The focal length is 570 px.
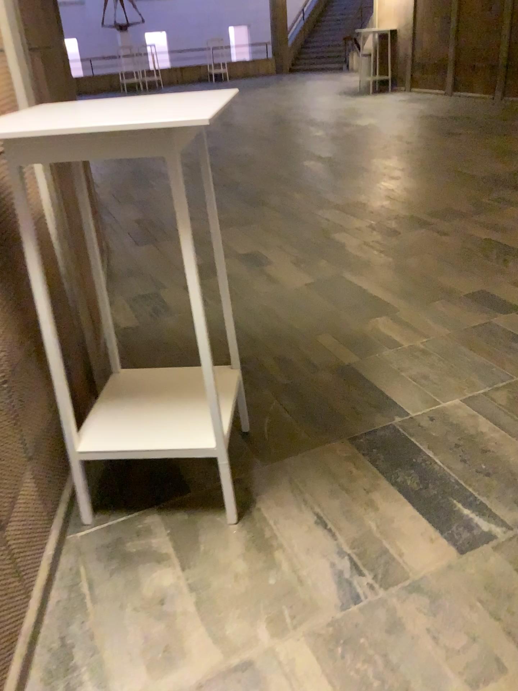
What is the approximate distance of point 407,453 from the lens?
6.49ft

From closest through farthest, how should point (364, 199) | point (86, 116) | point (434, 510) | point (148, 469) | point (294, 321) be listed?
1. point (86, 116)
2. point (434, 510)
3. point (148, 469)
4. point (294, 321)
5. point (364, 199)

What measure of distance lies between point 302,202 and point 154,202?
127 centimetres

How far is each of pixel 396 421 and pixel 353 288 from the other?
123 cm

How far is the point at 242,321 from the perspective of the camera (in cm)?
295

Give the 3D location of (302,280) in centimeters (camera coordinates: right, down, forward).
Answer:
(26, -34, 336)

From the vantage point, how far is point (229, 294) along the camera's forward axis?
3.26 meters

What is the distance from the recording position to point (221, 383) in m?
1.93

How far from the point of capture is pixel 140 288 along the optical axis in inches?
134

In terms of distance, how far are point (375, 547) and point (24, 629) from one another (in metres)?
0.95

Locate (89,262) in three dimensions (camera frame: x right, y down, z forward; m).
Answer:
(-0.55, -0.25, 1.85)

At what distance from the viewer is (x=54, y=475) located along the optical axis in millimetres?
1808

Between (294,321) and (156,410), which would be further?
(294,321)

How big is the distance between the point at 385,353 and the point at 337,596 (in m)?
1.29

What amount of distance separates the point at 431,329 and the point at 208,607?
1.76 meters

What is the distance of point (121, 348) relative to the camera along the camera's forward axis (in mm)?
2783

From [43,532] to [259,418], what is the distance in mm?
868

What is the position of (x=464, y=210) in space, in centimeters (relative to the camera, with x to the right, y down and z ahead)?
(154, -95, 427)

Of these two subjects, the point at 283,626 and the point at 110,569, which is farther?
the point at 110,569

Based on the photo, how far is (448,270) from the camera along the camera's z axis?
3363 mm

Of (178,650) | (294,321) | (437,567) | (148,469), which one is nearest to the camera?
(178,650)

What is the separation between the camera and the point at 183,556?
1651 millimetres

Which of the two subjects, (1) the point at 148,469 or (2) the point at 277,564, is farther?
(1) the point at 148,469
